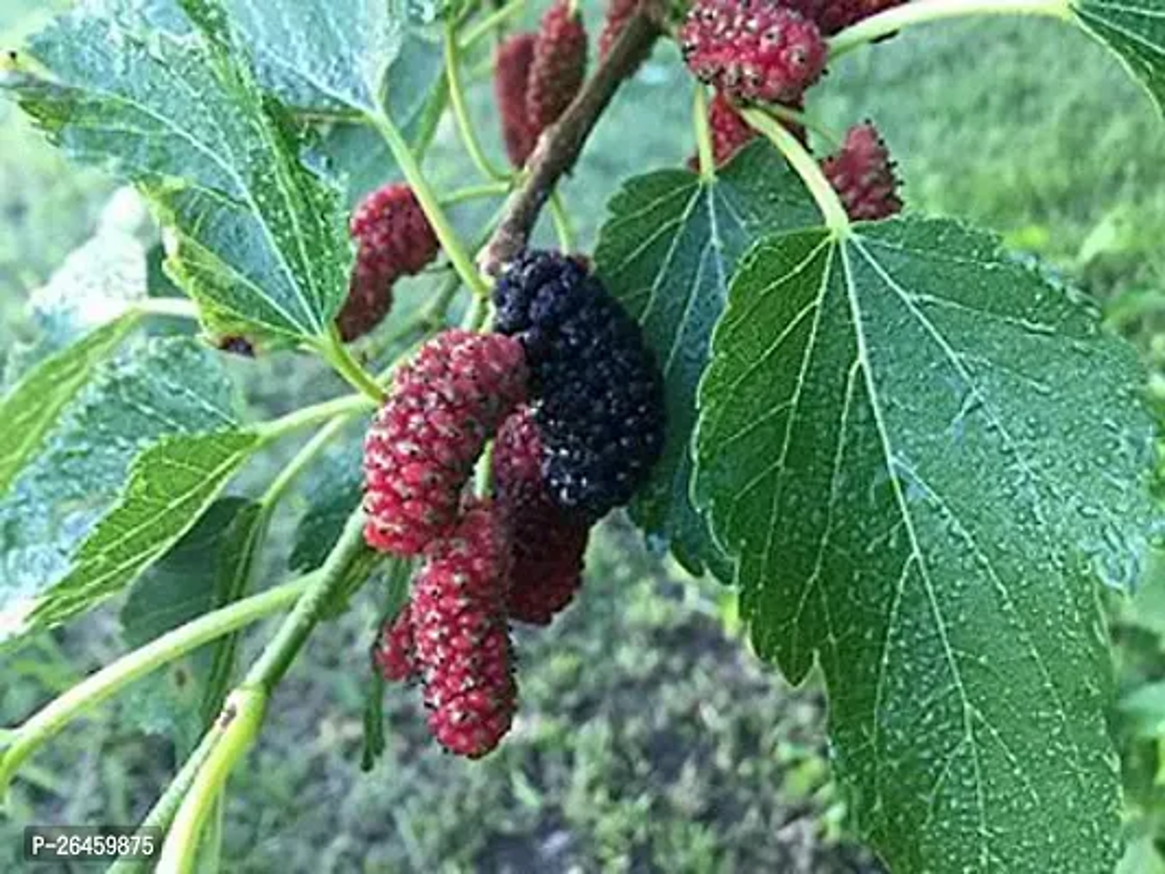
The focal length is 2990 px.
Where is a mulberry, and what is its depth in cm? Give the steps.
Position in the image: (584, 381)
Edges: (543, 252), (621, 503)
Apparent size = √((621 − 543)² + (503 − 252)²) = 263 px
Physical size ≈ 2.7 cm
Depth = focal length × physical size ÷ apparent size = 2990 × 2.7 ÷ 263 = 30.7 cm
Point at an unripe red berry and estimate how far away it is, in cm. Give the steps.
Position in the image: (466, 634)
Edges: (466, 508), (468, 757)
Apparent size = √((468 − 466)² + (757 − 508)²) = 249 px
Physical size ≈ 2.4 cm
Depth = focal length × physical size ÷ apparent size = 2990 × 2.4 ÷ 249 = 28.8 cm
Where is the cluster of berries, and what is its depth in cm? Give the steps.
Position in the image: (536, 499)
Edges: (436, 735), (575, 263)
Apparent size = √((575 − 436)² + (735 − 263)²) = 492 px
Physical size ≈ 4.9 cm
Depth = focal length × physical size ÷ apparent size = 2990 × 4.9 ÷ 492 = 29.8 cm
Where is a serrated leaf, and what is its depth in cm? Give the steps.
Position in the image: (687, 300)
Edges: (661, 536), (704, 182)
Apparent size = √((704 − 661)² + (536 − 182)²) = 357 px
Physical size ≈ 3.9 cm
Depth = focal length × physical size ÷ apparent size = 2990 × 3.9 ÷ 357 = 32.7 cm
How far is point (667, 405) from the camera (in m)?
0.32
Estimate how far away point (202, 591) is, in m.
0.36
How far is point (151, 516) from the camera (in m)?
0.29
